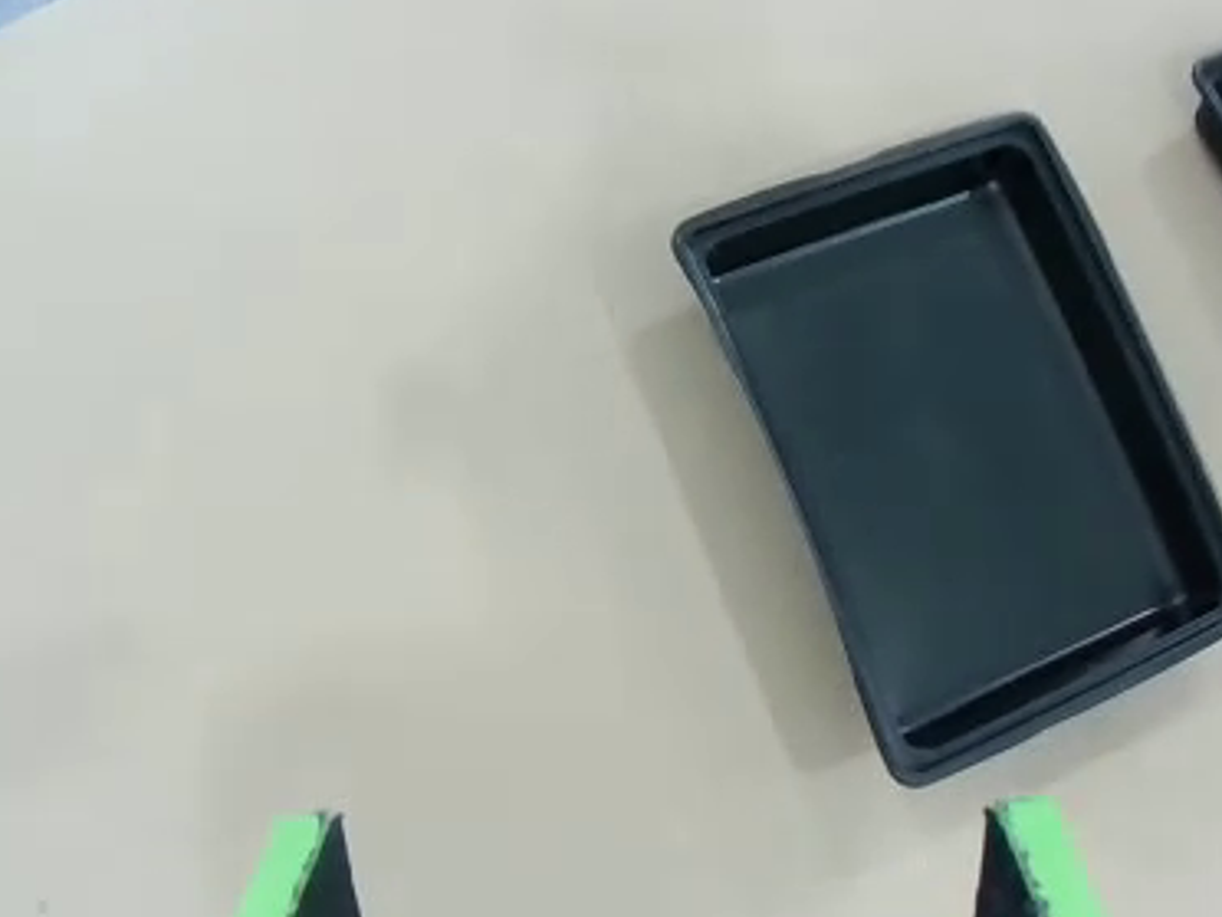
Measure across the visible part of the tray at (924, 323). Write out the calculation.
Actual size ≈ 19.0 cm
Edge pixels: (859, 164), (1082, 708)
Apparent size = sqrt((1082 - 859)^2 + (708 - 164)^2) = 588 px
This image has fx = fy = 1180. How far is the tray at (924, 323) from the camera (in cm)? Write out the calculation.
Depth = focal length * actual size / apparent size = 1180 * 19.0 / 588 = 38.1 cm
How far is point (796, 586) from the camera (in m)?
0.38
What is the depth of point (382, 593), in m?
0.37
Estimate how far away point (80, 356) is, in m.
0.38
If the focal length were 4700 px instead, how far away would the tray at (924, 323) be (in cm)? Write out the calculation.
Depth = focal length * actual size / apparent size = 4700 * 19.0 / 588 = 151.9 cm
